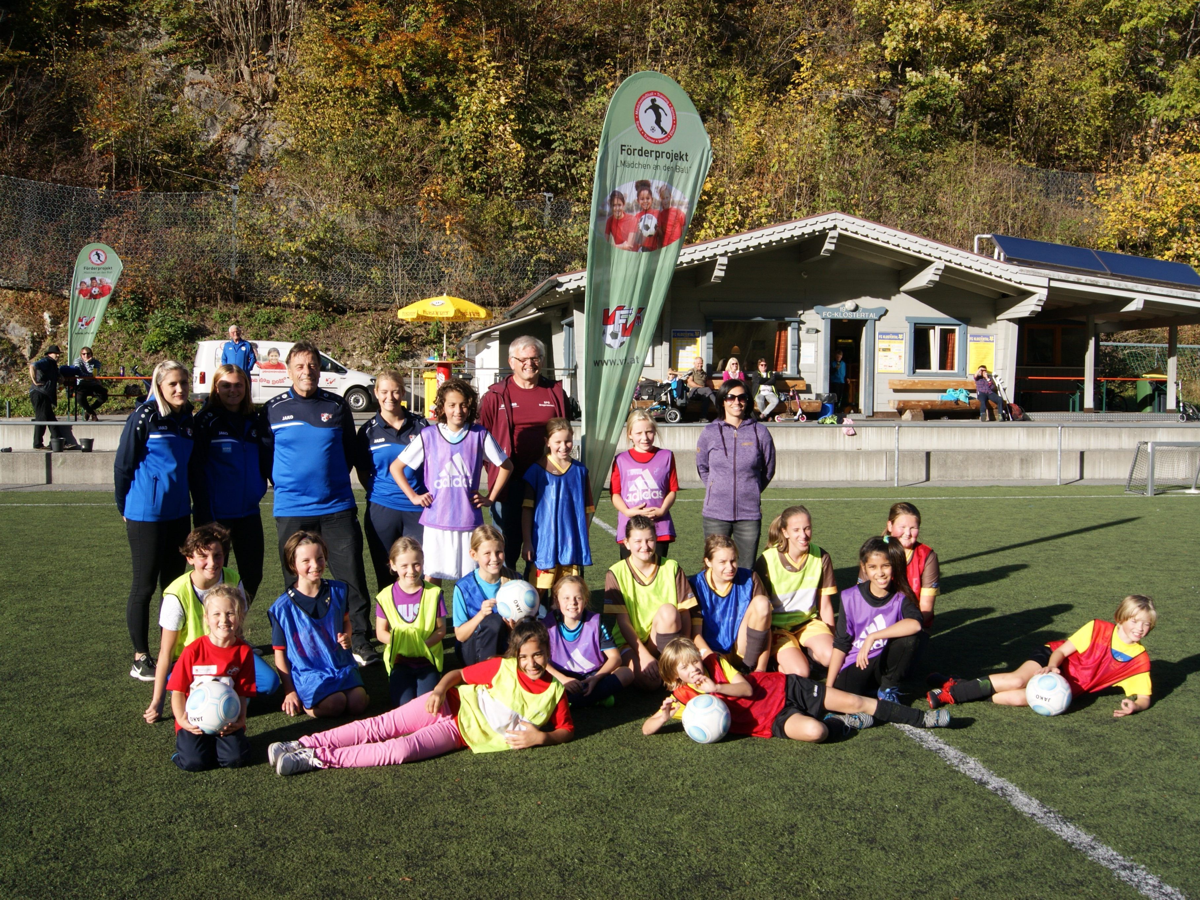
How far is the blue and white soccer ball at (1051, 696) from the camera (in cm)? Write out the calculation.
Edge pixels: (1025, 694), (1072, 694)
Physical span ≈ 22.8 cm
Span in pixels = 1072 − 1025 = 47 px
Focal length ≈ 940 px
Distance = focal length × physical span ÷ span in pixels = 940 × 22.8 ÷ 47 = 456.0 cm
